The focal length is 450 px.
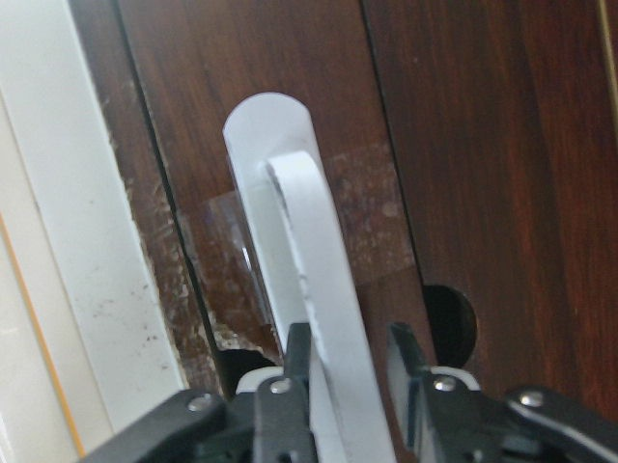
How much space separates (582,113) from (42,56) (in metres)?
0.195

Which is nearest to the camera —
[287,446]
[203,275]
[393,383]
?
[287,446]

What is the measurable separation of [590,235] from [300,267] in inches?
5.10

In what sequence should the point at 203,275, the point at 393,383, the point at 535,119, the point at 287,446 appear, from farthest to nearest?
the point at 535,119 → the point at 203,275 → the point at 393,383 → the point at 287,446

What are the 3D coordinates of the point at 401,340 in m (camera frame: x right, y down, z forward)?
(0.025, 0.032, 0.132)

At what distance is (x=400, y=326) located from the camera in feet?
0.465

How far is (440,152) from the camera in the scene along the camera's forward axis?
0.554 ft

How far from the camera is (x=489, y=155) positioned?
17.3cm

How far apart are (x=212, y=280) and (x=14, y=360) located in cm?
6.9

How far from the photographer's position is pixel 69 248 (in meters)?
0.148

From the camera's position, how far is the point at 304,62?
0.508ft

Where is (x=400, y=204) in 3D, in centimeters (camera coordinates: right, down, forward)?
(3.1, -1.0, 16.7)

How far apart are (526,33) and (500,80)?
0.068 feet

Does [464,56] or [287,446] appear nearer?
[287,446]

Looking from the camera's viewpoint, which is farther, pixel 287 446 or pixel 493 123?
pixel 493 123

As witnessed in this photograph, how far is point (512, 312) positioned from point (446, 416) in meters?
0.100

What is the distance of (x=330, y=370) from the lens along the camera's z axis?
0.132 m

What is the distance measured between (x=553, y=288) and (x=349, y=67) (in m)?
0.121

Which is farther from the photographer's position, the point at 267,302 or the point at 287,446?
the point at 267,302

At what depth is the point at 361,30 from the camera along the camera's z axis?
0.158m

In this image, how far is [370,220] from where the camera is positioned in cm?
16.5

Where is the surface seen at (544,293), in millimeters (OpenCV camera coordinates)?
(92, 26, 183)

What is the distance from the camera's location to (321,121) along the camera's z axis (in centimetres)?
15.8
